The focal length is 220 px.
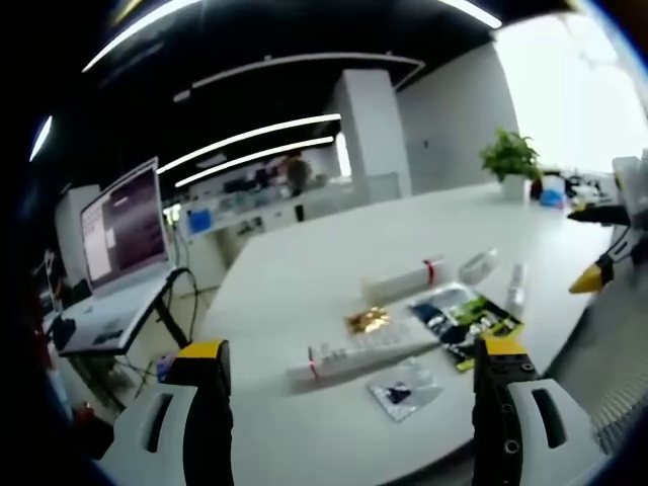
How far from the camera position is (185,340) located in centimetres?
44.3

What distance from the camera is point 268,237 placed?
100.6cm

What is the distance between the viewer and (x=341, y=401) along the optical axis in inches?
7.43

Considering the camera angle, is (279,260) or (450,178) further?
(450,178)

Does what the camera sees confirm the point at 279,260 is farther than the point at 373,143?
No

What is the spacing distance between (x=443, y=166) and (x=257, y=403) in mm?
3224

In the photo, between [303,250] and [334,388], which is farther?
[303,250]

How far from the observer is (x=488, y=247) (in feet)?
1.44

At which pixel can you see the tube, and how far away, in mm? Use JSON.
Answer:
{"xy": [359, 349], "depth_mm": 229}

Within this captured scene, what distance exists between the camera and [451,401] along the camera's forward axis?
0.15 metres

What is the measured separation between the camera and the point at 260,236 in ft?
3.52

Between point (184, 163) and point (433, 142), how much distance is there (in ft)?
18.08

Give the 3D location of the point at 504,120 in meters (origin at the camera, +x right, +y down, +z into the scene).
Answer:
(1.756, -1.404, 1.531)

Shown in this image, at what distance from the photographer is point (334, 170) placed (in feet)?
16.06

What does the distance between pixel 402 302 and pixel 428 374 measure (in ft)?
0.50

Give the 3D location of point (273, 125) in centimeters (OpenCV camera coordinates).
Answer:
(-156.0, -273.8, 397.8)

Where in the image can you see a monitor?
(122, 218)

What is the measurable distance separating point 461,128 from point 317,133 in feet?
11.32

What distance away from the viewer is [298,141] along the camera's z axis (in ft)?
14.96

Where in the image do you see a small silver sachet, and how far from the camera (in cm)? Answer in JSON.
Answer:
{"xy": [403, 390], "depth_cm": 18.5}
